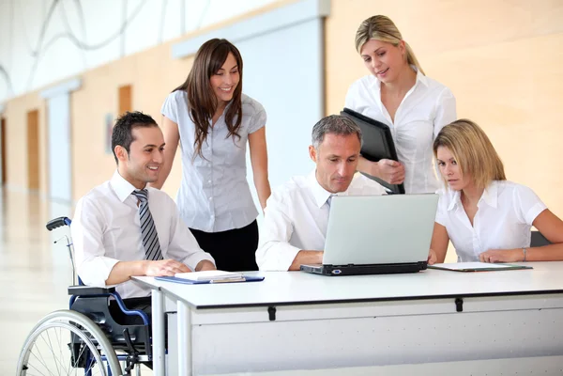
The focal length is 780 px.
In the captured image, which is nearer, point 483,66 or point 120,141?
point 120,141

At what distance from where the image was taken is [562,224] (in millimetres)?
3289

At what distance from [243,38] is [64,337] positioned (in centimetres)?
573

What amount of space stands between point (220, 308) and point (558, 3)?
4379 millimetres

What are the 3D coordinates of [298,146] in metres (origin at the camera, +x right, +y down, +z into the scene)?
(0.20, -0.48, 8.87)

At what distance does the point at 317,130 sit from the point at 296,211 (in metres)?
0.35

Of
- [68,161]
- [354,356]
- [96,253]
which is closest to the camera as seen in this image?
[354,356]

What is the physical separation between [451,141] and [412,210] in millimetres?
750

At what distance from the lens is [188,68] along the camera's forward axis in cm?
1226

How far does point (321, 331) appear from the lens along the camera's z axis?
2.23 metres

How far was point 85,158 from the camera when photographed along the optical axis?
60.4 feet

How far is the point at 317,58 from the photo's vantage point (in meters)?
8.54

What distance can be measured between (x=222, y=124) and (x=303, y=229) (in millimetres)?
916

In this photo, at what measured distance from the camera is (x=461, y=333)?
7.68 feet

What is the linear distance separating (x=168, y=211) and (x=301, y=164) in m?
5.57

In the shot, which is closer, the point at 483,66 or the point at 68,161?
the point at 483,66

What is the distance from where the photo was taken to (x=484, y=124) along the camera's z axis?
6359mm

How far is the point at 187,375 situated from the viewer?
7.03ft

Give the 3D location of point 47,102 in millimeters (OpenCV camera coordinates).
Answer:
(-6526, -2367, 21641)

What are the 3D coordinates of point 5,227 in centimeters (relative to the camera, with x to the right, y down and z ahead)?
(-481, 68, 1352)

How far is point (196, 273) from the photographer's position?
2682mm

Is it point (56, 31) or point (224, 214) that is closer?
point (224, 214)

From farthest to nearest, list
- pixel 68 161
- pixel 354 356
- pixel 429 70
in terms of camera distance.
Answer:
1. pixel 68 161
2. pixel 429 70
3. pixel 354 356
